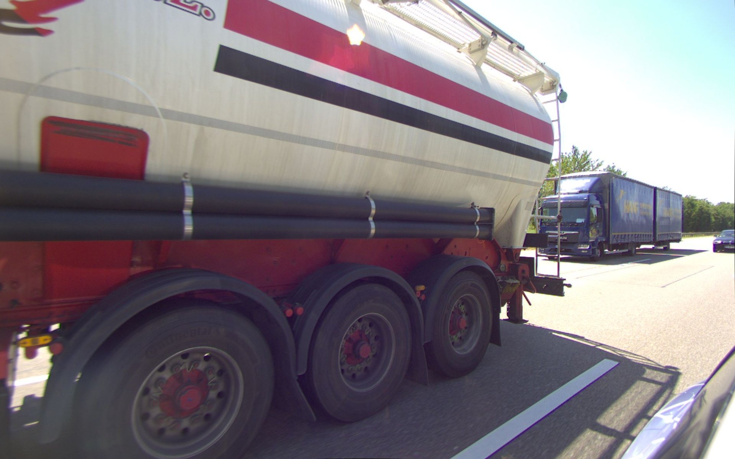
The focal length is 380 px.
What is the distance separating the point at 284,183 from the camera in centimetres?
276

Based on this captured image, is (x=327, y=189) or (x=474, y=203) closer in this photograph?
(x=327, y=189)

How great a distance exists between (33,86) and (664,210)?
3014 centimetres

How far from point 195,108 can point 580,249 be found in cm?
1810

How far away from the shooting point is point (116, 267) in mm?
2334

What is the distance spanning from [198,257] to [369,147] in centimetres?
144

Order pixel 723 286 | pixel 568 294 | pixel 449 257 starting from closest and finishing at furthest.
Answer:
pixel 449 257 < pixel 568 294 < pixel 723 286

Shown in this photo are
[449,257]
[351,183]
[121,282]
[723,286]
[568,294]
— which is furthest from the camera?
[723,286]

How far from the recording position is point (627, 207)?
18661 mm

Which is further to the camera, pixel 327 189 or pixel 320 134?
pixel 327 189

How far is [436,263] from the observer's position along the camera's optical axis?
4.23m

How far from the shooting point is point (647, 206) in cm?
2131

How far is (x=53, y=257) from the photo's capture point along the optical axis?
2.15 meters

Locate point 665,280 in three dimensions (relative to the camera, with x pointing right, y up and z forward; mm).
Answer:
(8132, -1445, 10209)

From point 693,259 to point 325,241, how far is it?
65.5 ft

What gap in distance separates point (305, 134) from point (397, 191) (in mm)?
1221

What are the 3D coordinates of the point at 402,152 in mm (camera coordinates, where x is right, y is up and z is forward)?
(331, 580, 3136)

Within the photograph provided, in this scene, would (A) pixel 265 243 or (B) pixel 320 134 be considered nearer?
(B) pixel 320 134

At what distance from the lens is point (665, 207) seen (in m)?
24.0

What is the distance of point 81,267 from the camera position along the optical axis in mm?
2211

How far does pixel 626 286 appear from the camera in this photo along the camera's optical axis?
30.0 ft

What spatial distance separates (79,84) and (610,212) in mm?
20623

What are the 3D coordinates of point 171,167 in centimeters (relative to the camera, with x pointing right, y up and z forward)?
(-113, 33, 225)
